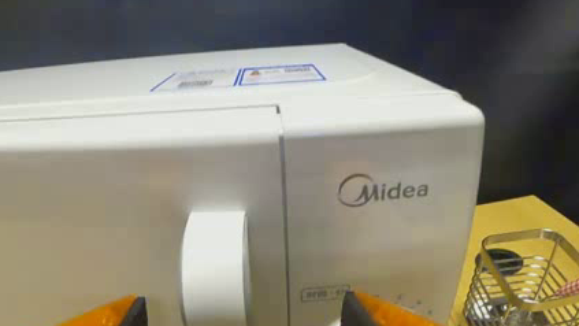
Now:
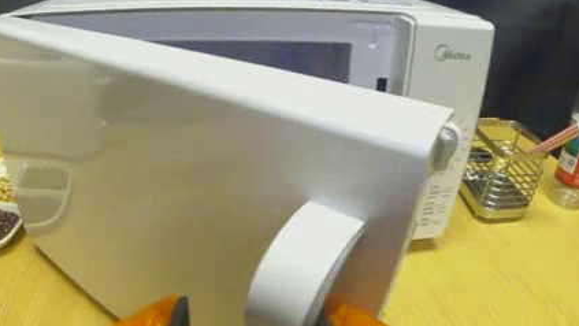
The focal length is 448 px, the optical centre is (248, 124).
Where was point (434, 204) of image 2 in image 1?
out of view
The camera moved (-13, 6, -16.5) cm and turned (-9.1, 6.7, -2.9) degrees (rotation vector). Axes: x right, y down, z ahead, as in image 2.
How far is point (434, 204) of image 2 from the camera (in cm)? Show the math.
Match in image 1: out of view, so can't triangulate
Depth by eye: about 37.4 cm
